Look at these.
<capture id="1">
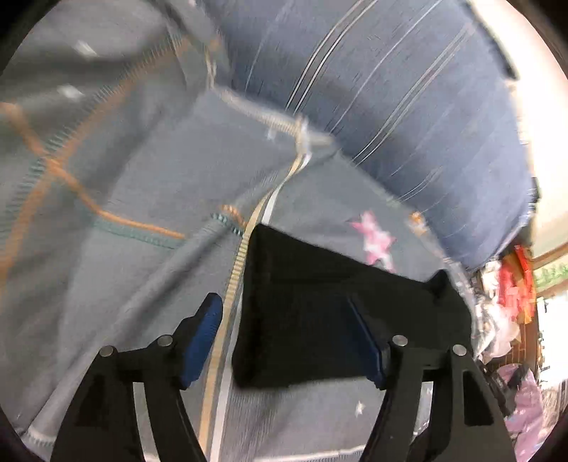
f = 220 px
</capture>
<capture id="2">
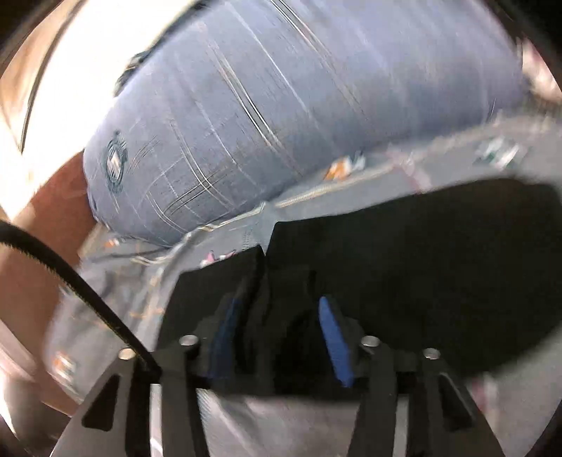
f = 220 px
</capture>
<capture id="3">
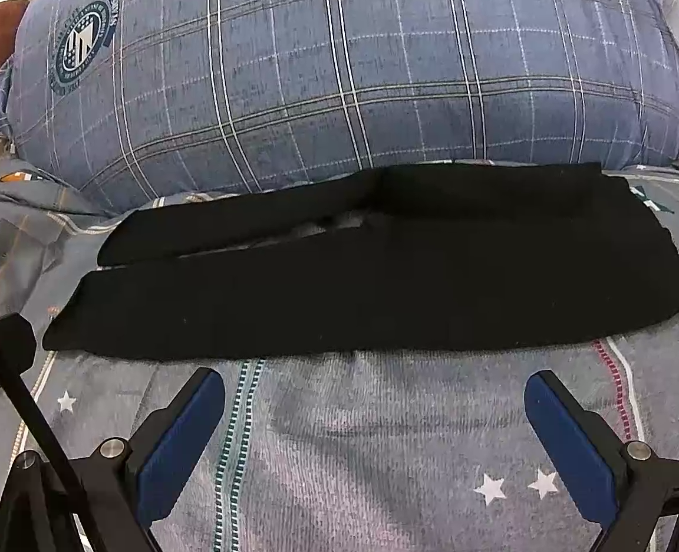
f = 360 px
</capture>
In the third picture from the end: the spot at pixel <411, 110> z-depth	28.0 cm.
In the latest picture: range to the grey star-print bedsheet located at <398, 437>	18.2 cm.
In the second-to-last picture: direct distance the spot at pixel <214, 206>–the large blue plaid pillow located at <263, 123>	20.2 cm.
